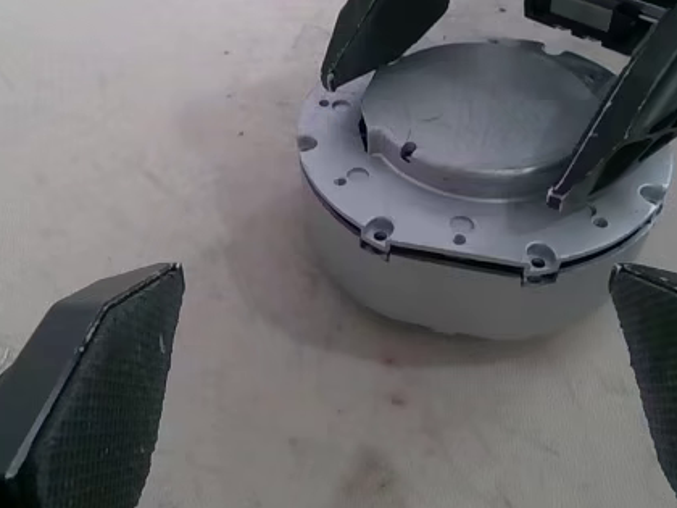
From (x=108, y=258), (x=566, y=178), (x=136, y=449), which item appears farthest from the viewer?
(x=108, y=258)

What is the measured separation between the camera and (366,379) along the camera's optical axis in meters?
0.157

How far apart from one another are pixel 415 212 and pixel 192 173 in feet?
0.292

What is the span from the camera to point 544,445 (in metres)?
0.148

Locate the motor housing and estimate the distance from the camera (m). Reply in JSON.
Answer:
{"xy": [485, 221], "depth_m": 0.138}

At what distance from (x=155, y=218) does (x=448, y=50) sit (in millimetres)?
97

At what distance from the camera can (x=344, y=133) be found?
0.525 ft

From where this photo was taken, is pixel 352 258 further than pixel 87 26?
No

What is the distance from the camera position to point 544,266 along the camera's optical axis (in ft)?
0.426

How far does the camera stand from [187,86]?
23.0cm

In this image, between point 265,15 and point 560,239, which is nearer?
point 560,239

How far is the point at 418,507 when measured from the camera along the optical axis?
13.9 cm

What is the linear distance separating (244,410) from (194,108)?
0.381 ft

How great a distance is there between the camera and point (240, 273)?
17.7cm

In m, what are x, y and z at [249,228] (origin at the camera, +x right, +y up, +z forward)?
(-0.026, 0.008, 0.188)

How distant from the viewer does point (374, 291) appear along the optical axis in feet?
0.502

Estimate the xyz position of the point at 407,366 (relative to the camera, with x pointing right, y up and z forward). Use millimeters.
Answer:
(17, -28, 160)

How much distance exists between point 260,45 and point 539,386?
16.6 cm
